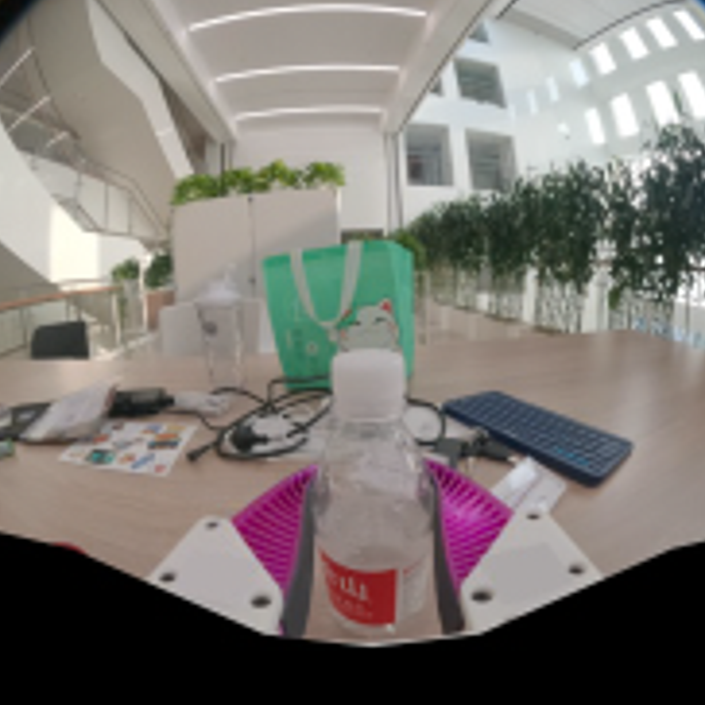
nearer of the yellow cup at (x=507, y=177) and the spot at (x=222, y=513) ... Yellow cup not visible
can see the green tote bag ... Y
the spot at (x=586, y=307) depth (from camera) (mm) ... 2347
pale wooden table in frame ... Y
